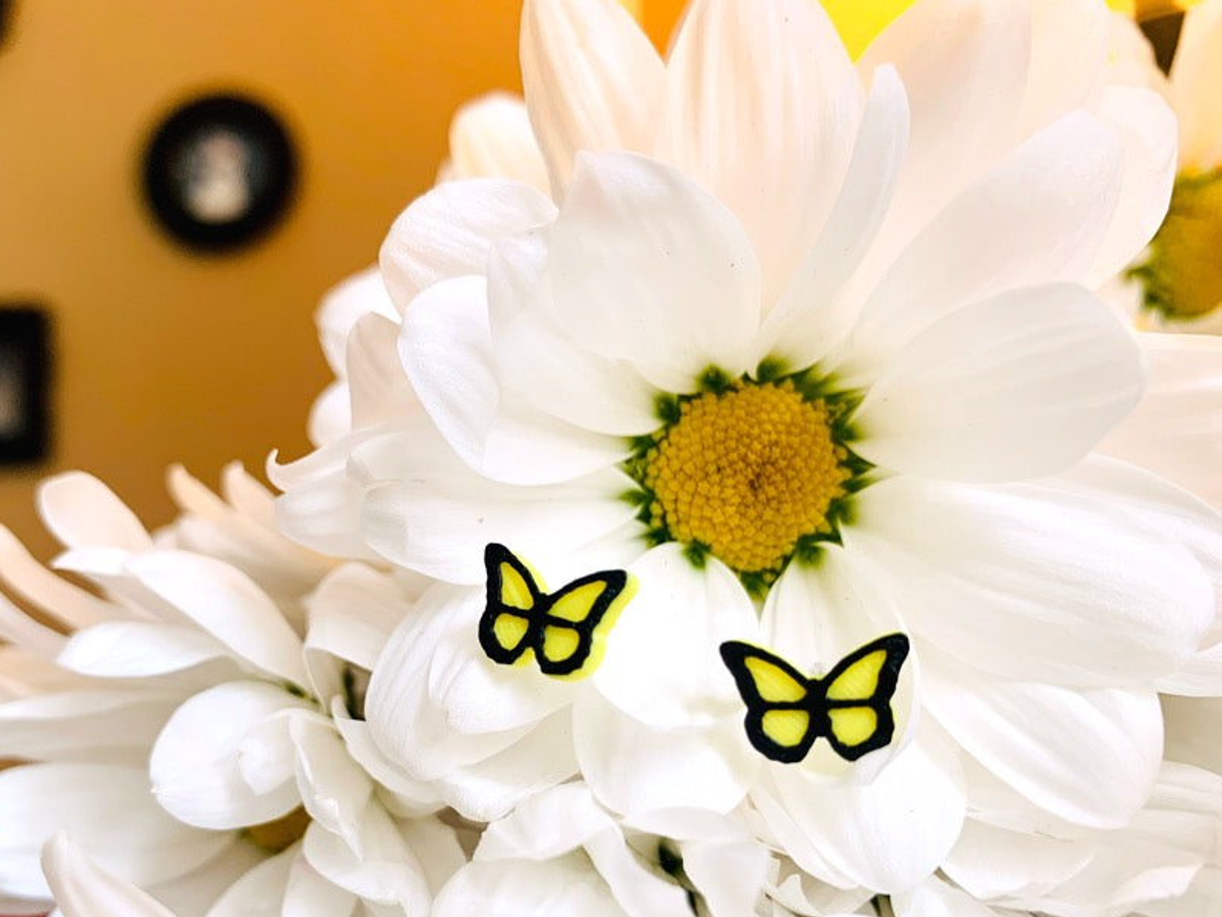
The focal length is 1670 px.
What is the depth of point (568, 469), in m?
0.121
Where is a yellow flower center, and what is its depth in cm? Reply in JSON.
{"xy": [748, 473], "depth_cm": 12.2}
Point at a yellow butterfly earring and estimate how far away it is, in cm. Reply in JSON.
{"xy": [818, 700], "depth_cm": 10.9}
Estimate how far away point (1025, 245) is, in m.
0.110
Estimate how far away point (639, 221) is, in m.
0.108
